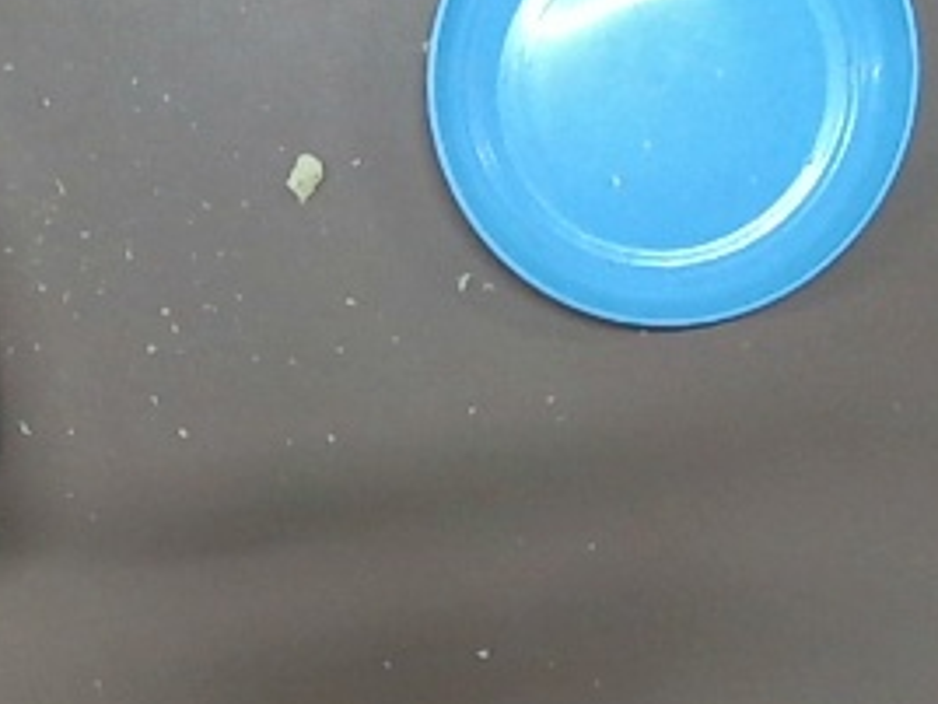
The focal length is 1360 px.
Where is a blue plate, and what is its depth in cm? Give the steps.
Location: (673, 50)
Endpoints: (428, 75), (915, 75)
Span in the image = 915 − 428 = 487 px
Actual span ≈ 19.8 cm
Depth = focal length × actual span / span in the image = 1360 × 19.8 / 487 = 55.3 cm
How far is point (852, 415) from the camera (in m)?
0.595
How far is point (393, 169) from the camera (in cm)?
58.1
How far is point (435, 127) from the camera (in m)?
0.555
